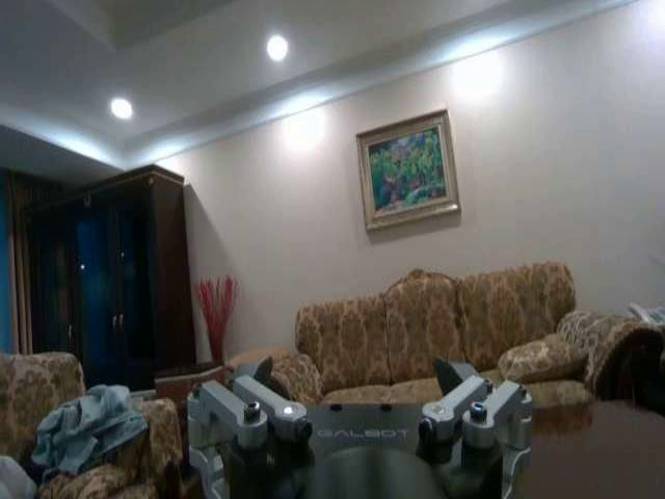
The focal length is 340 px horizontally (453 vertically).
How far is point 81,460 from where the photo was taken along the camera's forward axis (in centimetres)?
158.2

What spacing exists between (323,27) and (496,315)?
84.07 inches

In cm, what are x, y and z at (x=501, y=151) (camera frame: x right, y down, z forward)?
(138.9, -65.5, 280.1)

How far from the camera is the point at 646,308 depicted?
247.5 cm

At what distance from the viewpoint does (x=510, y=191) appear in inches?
108.96

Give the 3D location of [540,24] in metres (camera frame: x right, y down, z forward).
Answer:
(1.698, -1.432, 2.754)

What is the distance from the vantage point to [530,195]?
2.728 metres

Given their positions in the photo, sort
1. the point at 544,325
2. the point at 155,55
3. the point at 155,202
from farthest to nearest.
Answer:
the point at 155,202 → the point at 155,55 → the point at 544,325

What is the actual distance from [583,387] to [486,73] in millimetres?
2012

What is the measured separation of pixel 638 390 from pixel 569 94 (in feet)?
5.962

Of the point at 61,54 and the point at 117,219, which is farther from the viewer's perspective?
the point at 117,219

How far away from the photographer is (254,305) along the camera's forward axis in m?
3.284

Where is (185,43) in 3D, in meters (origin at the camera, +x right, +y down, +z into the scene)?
(-1.175, -1.248, 2.619)

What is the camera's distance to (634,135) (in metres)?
2.555

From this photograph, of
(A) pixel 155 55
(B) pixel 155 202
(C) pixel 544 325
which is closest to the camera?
(C) pixel 544 325

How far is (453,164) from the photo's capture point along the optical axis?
2.882 meters

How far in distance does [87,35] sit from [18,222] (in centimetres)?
201.7

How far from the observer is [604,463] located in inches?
38.71

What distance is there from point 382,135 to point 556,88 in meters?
1.421

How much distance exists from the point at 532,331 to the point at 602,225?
0.943m

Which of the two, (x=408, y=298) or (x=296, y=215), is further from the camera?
(x=296, y=215)

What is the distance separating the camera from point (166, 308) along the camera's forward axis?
10.268 feet

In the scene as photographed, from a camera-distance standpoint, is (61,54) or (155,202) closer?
(61,54)
